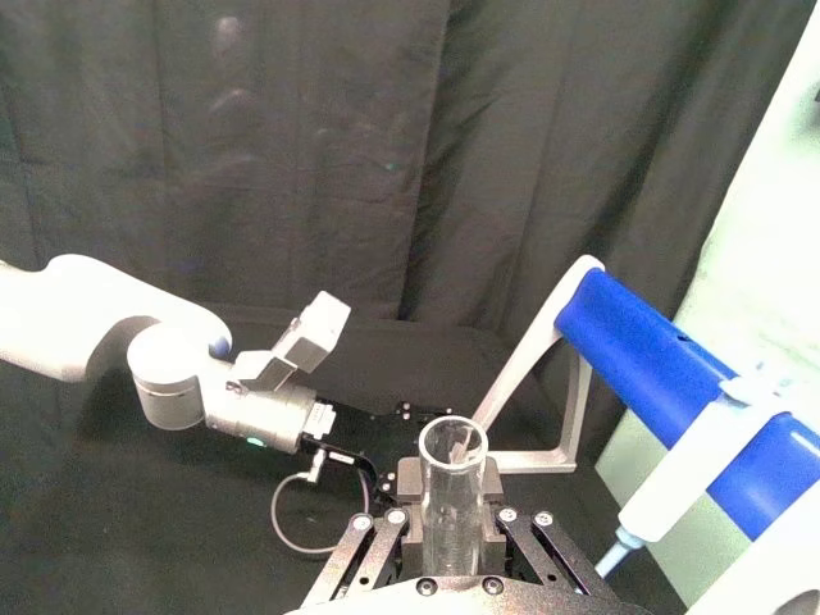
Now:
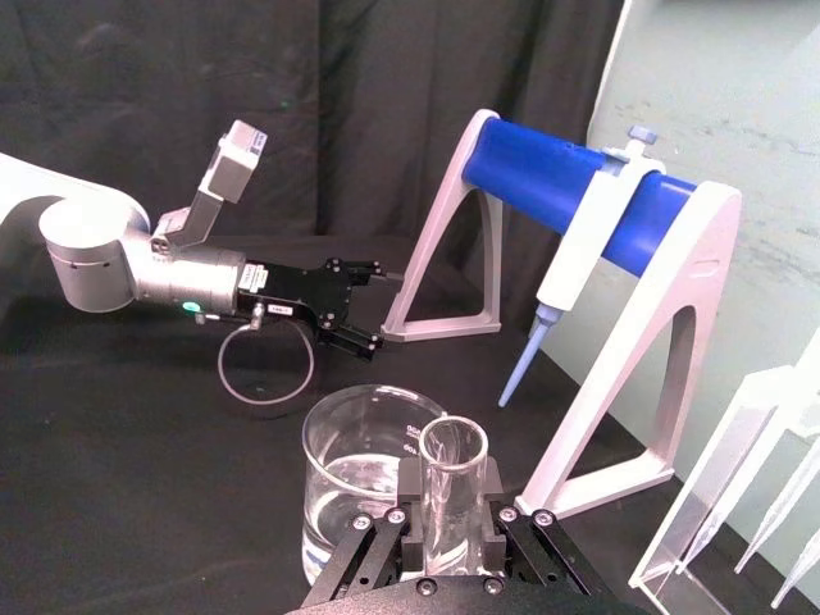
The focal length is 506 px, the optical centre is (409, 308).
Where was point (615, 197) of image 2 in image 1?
[730, 436]
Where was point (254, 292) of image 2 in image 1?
[318, 439]
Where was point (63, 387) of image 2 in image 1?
[129, 487]
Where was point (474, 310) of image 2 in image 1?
[549, 440]
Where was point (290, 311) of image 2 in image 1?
[351, 461]
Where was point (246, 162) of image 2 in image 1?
[325, 343]
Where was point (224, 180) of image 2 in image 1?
[301, 353]
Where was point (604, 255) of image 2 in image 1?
[708, 491]
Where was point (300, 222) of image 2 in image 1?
[383, 304]
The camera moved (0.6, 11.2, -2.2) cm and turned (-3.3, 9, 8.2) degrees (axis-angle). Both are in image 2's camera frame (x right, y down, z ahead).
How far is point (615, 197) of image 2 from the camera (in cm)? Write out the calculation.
Same point in image 1: (730, 436)
Lens distortion: small
Without the rotation = (730, 436) rotated by (3.3, -9, -8.2) degrees = (637, 359)
Parallax in y = 359 - 197 = 162 px
Pixels from centre = 359 - 308 = 51 px
Depth = (focal length * move down - pixels from centre * move ahead) / parallax = (506 * 11.2 - 51 * (-2.2)) / 162 = (5667.2 - (-112.2)) / 162 = 5779.4 / 162 = 35.7 cm
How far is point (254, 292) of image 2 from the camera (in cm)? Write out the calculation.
Same point in image 1: (318, 439)
Lens distortion: small
Without the rotation = (318, 439) rotated by (3.3, -9, -8.2) degrees = (253, 430)
Parallax in y = 430 - 292 = 138 px
Pixels from centre = 430 - 308 = 122 px
Depth = (focal length * move down - pixels from centre * move ahead) / parallax = (506 * 11.2 - 122 * (-2.2)) / 138 = (5667.2 - (-268.4)) / 138 = 5935.6 / 138 = 43.0 cm
